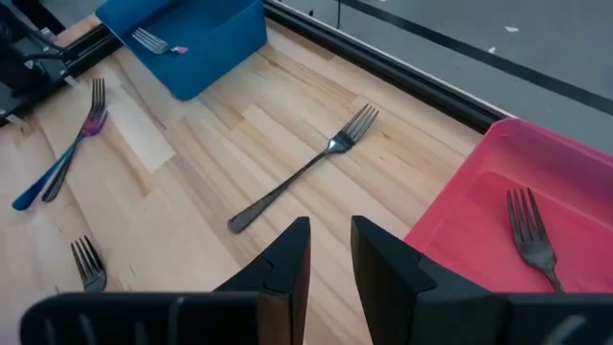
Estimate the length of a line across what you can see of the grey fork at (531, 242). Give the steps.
Actual size ≈ 2.6 cm
Edges: (516, 248), (547, 237)
Apparent size = √((547 - 516)² + (248 - 237)²) = 33 px
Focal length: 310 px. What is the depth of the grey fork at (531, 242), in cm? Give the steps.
Distance from the camera = focal length × actual size / apparent size = 310 × 2.6 / 33 = 24.4 cm
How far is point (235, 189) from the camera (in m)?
0.355
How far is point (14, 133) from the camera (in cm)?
49.9
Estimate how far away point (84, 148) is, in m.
0.445
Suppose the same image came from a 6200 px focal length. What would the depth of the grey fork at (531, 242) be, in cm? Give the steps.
Distance from the camera = focal length × actual size / apparent size = 6200 × 2.6 / 33 = 488.5 cm
